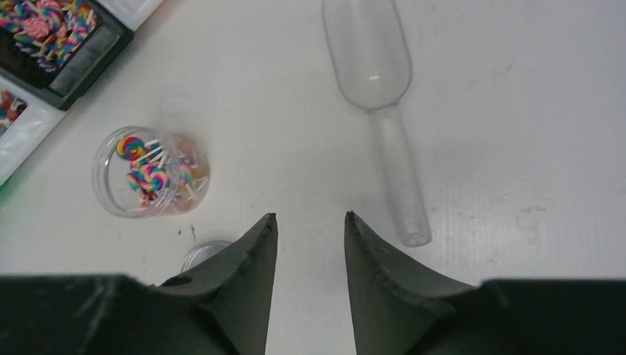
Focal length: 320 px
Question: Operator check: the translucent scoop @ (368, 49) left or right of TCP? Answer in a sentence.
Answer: Relative to the gripper, the translucent scoop @ (368, 49) is on the right.

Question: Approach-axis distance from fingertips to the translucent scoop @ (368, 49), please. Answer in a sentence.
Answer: To be level with the translucent scoop @ (368, 49), the gripper must still advance 19.8 centimetres.

